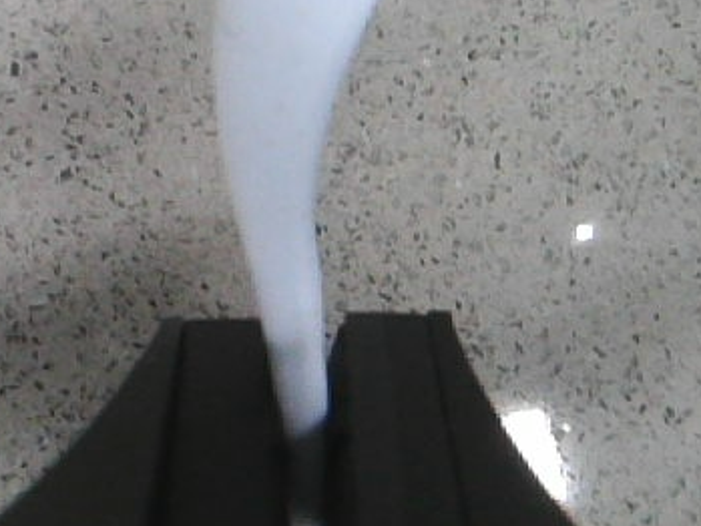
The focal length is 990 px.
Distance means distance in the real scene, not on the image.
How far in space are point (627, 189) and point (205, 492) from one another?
0.196 m

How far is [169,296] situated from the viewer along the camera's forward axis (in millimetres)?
246

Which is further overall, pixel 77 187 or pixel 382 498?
pixel 77 187

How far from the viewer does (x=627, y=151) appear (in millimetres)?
263

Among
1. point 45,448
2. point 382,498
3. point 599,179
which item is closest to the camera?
point 382,498

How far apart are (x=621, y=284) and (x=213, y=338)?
17.1cm

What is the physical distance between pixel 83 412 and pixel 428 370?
156 mm

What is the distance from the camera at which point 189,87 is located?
0.822 ft

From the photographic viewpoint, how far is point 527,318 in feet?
0.841

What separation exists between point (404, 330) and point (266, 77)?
31mm

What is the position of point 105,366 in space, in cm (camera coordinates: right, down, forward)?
(-5.9, 2.5, 24.3)

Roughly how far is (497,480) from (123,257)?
172mm

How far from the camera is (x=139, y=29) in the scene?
250 mm

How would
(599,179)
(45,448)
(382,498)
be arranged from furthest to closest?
(599,179)
(45,448)
(382,498)

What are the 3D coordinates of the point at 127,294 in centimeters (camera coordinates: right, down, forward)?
(-5.5, 0.8, 24.5)

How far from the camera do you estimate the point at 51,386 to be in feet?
0.791

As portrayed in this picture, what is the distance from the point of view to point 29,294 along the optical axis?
0.793 ft

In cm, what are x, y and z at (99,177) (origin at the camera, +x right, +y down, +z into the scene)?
(-6.3, -2.1, 24.6)

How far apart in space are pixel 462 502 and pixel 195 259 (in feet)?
0.553

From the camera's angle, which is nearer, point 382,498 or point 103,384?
point 382,498

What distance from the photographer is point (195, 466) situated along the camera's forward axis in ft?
0.302

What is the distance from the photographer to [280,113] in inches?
4.06
